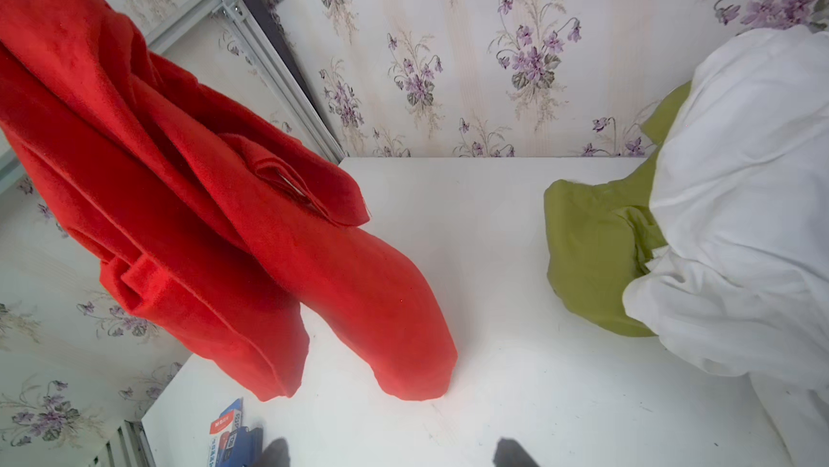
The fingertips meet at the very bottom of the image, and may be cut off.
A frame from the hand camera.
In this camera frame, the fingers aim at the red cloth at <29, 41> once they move up.
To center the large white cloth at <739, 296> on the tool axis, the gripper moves 26.3 centimeters right and 3.6 centimeters down.
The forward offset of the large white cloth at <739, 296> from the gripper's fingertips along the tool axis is 14.1 centimeters.
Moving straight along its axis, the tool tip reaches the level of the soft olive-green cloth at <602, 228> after 26.9 centimeters.
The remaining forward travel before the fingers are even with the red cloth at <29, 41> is 9.9 centimeters.
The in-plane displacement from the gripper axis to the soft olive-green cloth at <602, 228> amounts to 23.6 centimeters right and 3.2 centimeters down.
